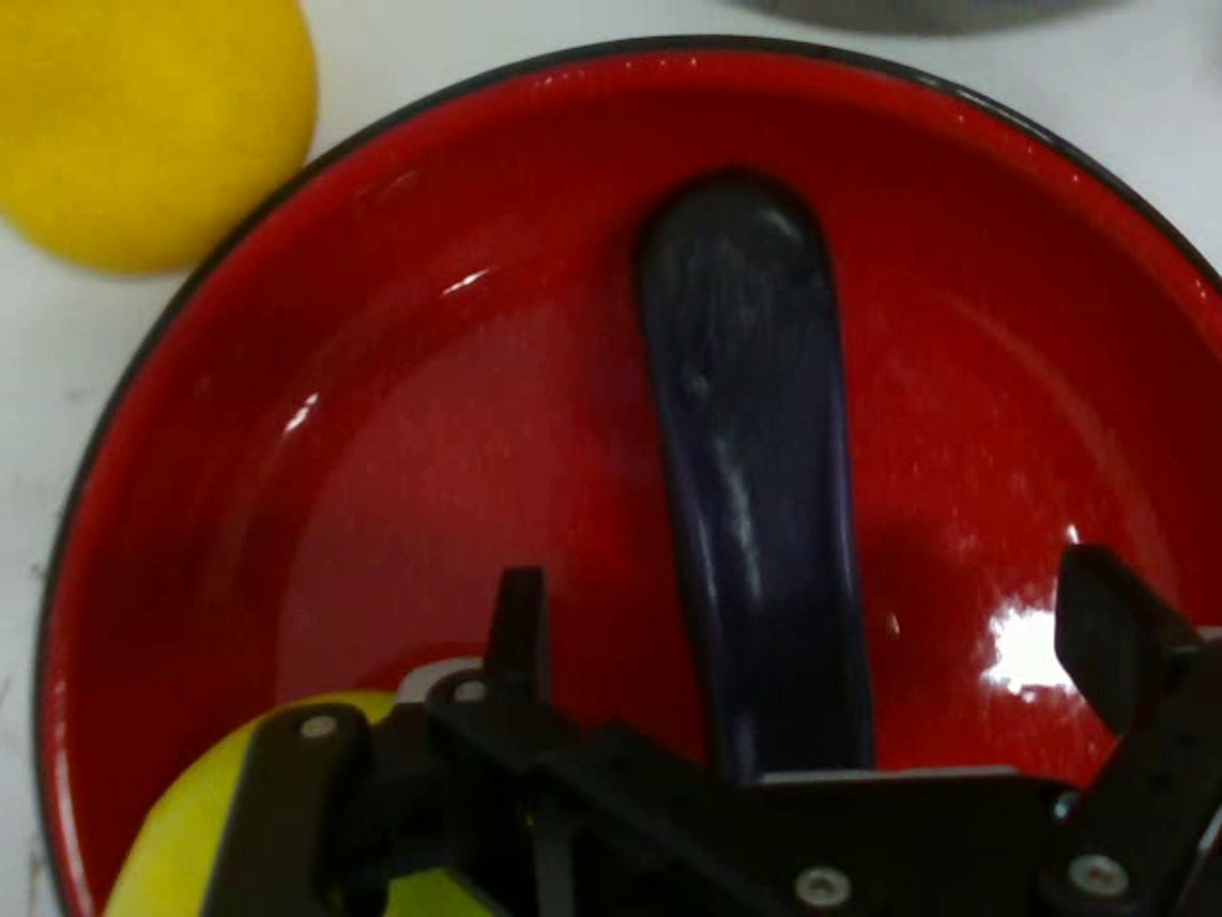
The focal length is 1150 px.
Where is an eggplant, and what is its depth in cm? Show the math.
Position in the image: (755, 480)
Endpoints: (669, 487), (849, 464)
Size in the image = √((849 - 669)² + (487 - 464)²) = 181 px
Real size ≈ 3.3 cm
Depth = focal length × real size / size in the image = 1150 × 3.3 / 181 = 21.0 cm
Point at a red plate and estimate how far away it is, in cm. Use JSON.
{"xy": [422, 480], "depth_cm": 23.9}
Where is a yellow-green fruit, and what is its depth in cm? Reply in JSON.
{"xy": [193, 841], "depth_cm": 16.3}
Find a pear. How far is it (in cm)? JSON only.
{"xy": [144, 115], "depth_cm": 19.9}
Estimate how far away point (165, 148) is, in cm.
20.5
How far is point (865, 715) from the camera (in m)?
0.212
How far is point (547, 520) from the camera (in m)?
0.238
